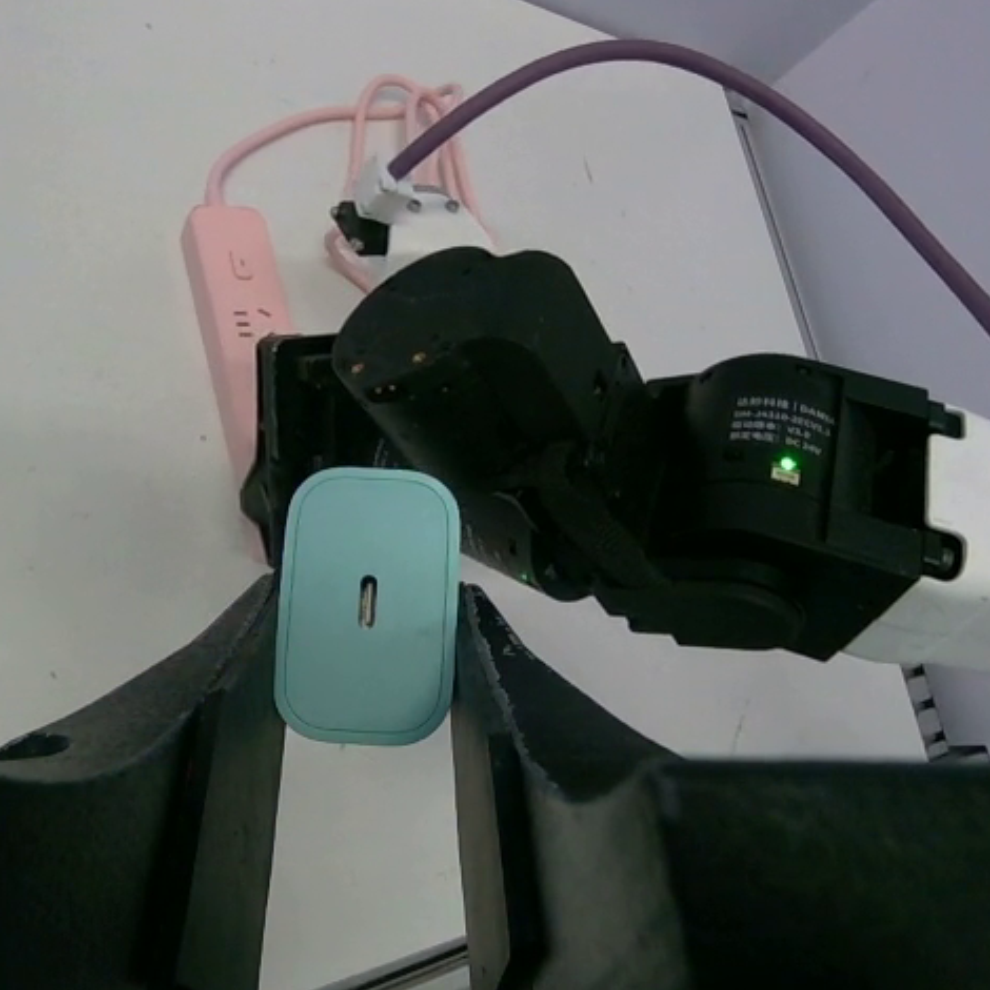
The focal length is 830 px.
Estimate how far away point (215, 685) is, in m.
0.093
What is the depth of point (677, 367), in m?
0.674
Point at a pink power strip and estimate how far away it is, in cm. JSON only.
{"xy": [226, 241], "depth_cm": 46.2}
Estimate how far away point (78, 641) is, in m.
0.384
